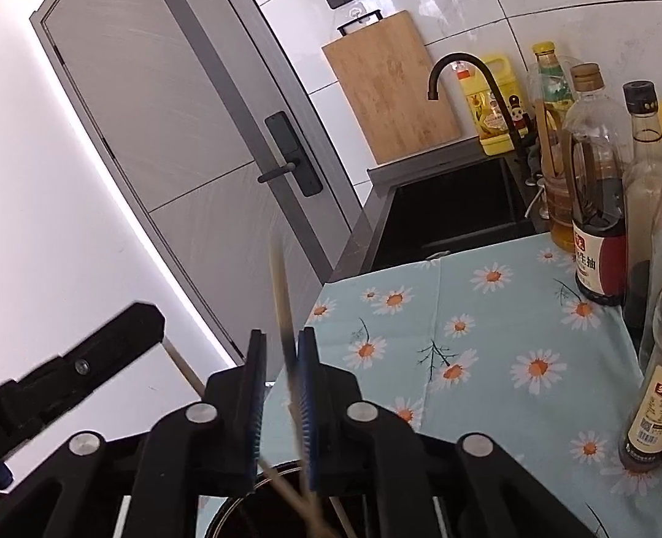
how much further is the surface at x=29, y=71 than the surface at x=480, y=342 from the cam 61.9 cm
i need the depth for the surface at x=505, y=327 42.4 cm
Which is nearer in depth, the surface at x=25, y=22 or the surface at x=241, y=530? the surface at x=241, y=530
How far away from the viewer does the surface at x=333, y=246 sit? 130.0 cm
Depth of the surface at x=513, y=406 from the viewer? 33.0 cm
